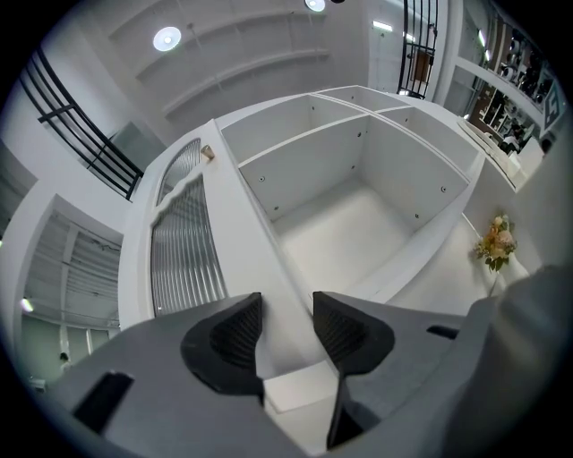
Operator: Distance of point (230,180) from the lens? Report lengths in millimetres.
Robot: 151mm
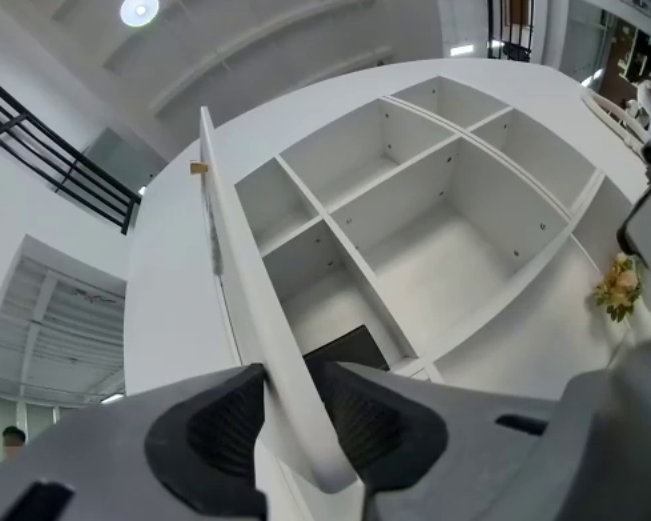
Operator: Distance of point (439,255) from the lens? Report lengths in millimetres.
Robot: 560mm
